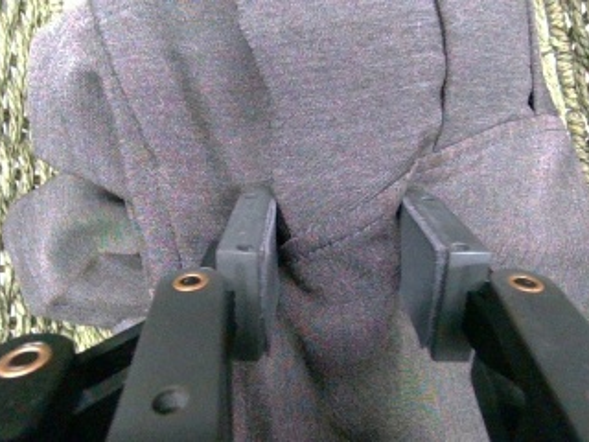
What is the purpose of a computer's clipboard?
It temporarily stores copied or cut data so that it can be pasted elsewhere.

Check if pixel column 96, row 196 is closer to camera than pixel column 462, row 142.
no

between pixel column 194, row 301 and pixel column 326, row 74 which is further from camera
pixel column 326, row 74

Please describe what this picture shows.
The picture shows the two dark jaws of a gripper over a crumpled grey piece of fabric with seams, which lies on a woven, greenish-beige surface.

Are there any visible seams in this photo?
Yes, there are.

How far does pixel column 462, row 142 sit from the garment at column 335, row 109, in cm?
about 3.5 cm

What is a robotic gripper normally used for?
It is normally used for grasping, holding and moving objects.

